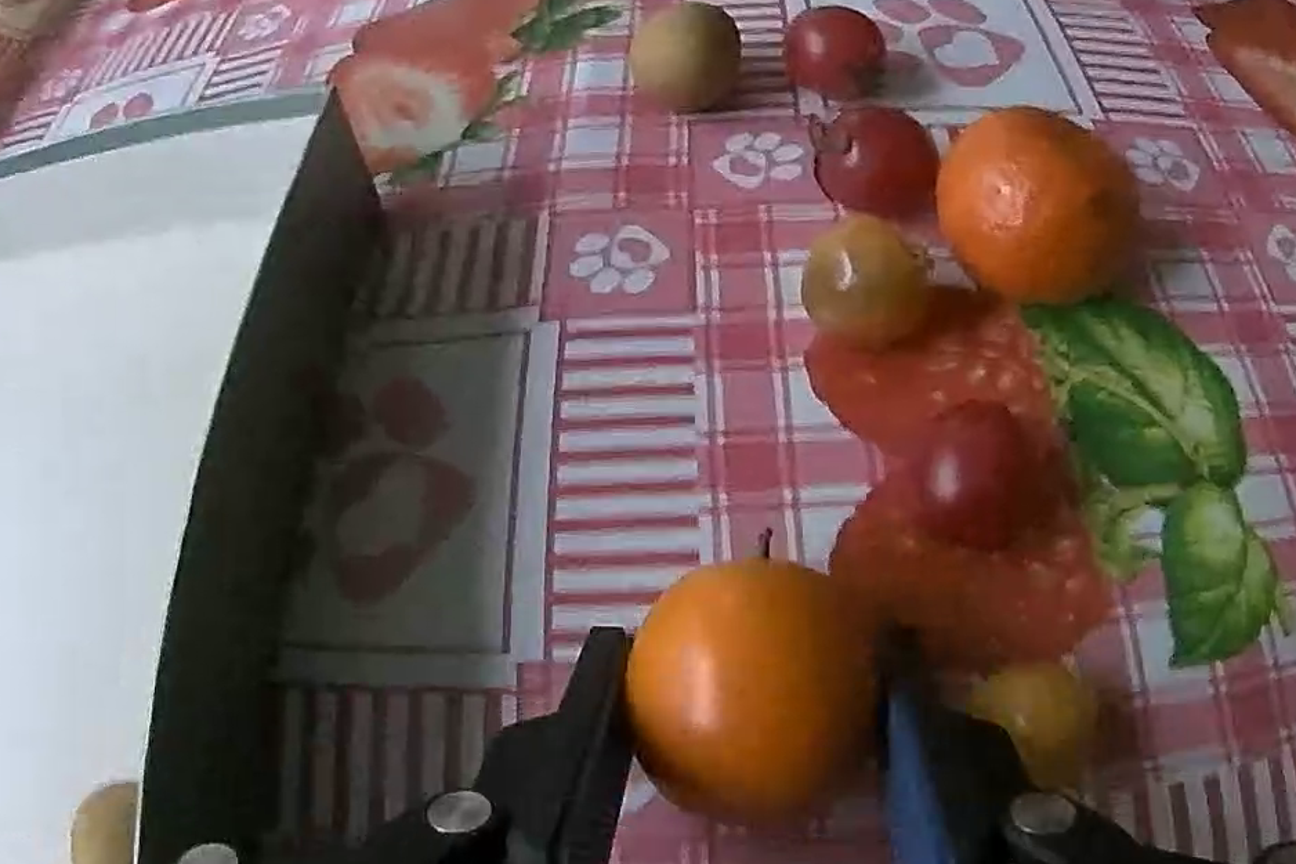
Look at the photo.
Suppose the camera faces due south. Is the small yellow fruit near 1036,709 on the east or west side of the smooth orange near 752,687? west
Would tapping the small yellow fruit near 1036,709 from the left move it closer to the middle of the image? no
